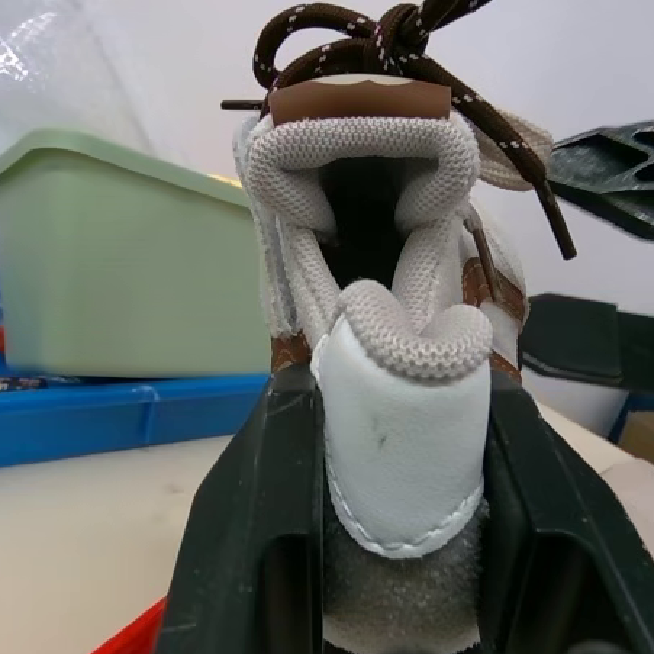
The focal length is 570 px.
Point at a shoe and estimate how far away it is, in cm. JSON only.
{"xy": [400, 318], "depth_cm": 6.7}
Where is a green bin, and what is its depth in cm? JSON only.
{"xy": [89, 274], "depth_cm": 37.1}
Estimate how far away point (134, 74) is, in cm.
52.8
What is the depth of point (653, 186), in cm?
10.6
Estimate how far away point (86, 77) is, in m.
0.502
